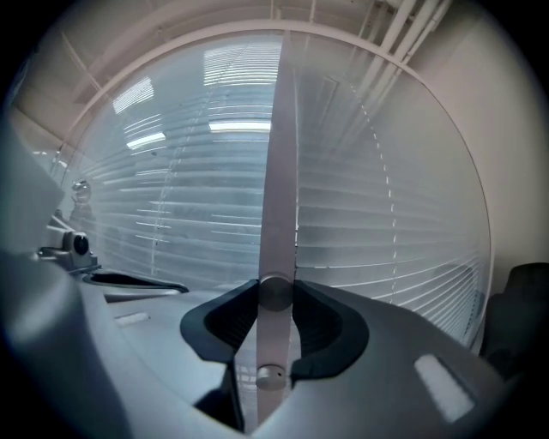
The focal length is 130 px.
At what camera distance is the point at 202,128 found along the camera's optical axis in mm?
174

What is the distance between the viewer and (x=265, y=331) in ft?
0.30

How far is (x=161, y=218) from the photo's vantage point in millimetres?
141

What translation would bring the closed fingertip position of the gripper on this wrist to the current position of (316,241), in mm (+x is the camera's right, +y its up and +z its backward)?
(54, 26, -36)

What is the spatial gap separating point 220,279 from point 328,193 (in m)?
0.17

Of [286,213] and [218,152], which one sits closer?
[286,213]

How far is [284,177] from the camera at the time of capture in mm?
114

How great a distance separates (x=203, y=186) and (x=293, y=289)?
0.508 feet

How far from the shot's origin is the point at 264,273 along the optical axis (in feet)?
0.33

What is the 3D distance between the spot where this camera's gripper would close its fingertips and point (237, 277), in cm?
4.8

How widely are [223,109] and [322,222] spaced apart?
25.4 cm

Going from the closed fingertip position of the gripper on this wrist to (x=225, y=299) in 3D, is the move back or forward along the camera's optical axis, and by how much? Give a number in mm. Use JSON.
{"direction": "back", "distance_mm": 41}

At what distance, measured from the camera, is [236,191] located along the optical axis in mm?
153

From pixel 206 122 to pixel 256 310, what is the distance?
0.903 ft

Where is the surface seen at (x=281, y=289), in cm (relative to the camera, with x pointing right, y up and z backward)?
(0.5, -5.7, -9.5)

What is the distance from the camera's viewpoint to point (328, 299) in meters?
0.06

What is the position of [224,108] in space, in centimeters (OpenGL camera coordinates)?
(-9.3, 19.8, -18.6)

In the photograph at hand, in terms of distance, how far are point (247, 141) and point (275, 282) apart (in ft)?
0.60

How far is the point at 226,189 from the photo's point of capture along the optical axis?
153mm

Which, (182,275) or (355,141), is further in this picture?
(355,141)

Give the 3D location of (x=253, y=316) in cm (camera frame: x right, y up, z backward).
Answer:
(-1.8, -8.1, -8.9)

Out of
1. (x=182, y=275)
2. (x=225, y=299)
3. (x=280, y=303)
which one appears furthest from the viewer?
(x=182, y=275)

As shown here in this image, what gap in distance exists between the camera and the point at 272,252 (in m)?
0.10

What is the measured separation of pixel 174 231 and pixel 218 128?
16.8 centimetres

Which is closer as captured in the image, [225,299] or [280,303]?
[225,299]

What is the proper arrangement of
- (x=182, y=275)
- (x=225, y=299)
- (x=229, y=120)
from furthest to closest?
(x=229, y=120) > (x=182, y=275) > (x=225, y=299)

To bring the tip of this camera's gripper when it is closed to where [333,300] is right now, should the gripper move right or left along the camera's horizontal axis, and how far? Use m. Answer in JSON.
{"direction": "right", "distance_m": 0.039}
